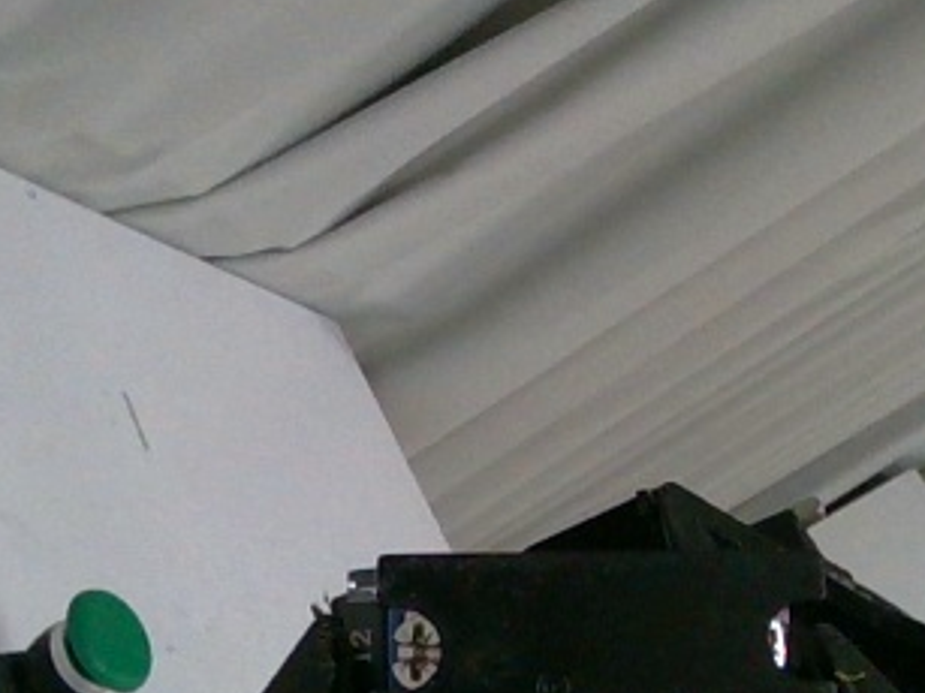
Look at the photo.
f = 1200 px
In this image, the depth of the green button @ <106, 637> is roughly 41.7 cm.
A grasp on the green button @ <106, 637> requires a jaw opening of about 3.8 cm.
